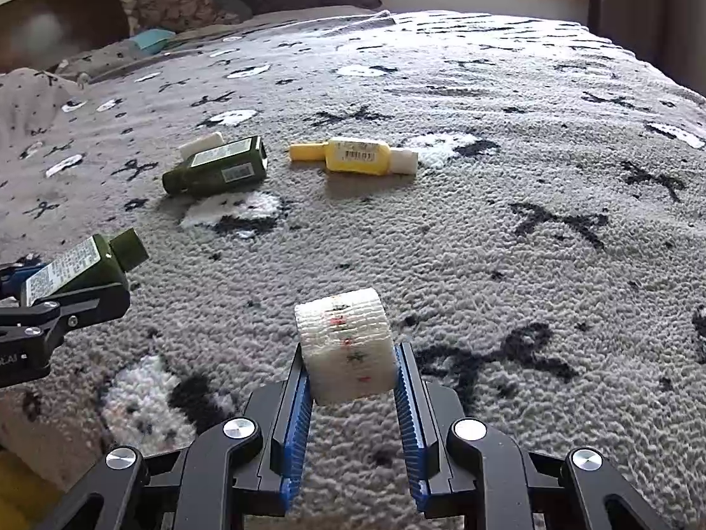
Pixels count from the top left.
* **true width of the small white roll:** 3 centimetres
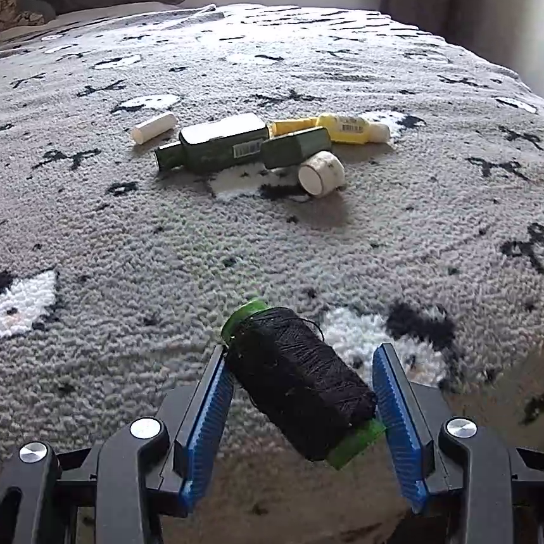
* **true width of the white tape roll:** 4 centimetres
